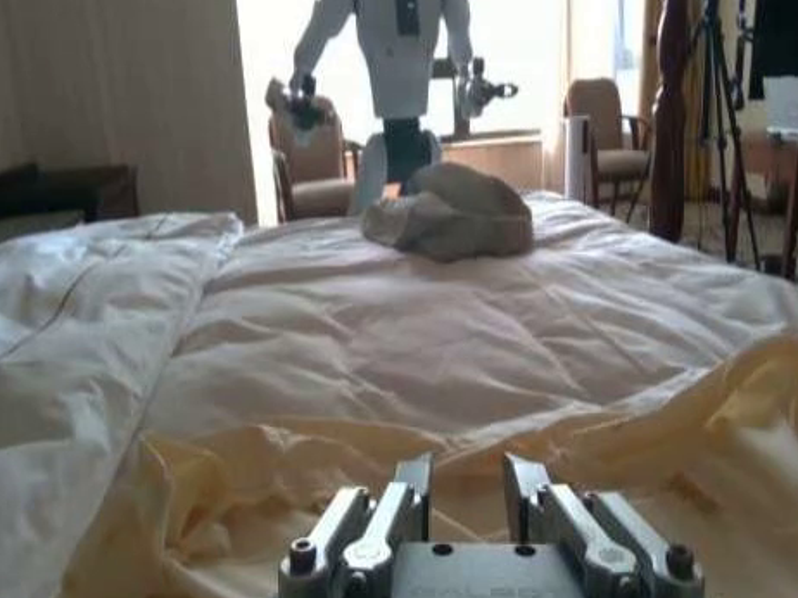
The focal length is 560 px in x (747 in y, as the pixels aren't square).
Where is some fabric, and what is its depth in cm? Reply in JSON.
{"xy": [460, 215], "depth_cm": 130.0}
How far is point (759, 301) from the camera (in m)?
0.906
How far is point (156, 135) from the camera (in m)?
3.132
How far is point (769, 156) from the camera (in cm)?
339.7
